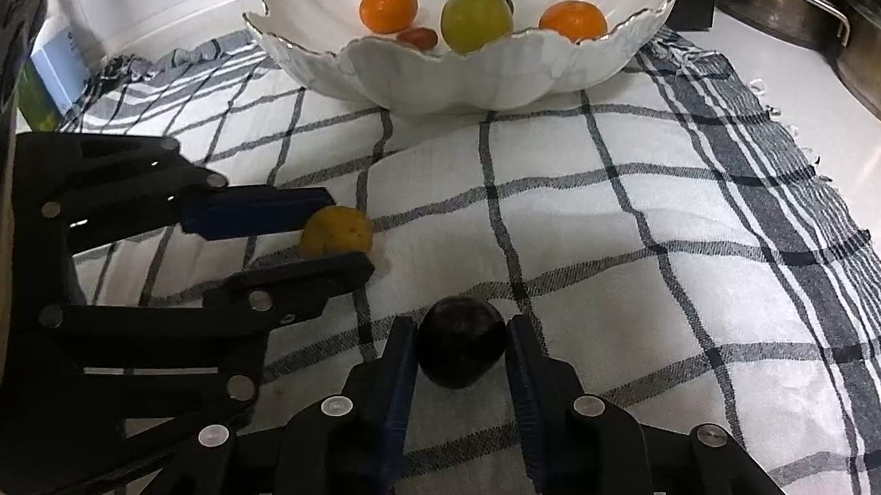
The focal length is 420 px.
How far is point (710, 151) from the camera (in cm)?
19.6
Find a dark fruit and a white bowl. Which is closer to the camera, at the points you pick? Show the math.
Dark fruit: at (462, 350), depth ≈ 11.1 cm
White bowl: at (455, 81), depth ≈ 17.4 cm
Depths: 11.1 < 17.4
Answer: dark fruit
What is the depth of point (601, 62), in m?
0.184
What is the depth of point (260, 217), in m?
0.135
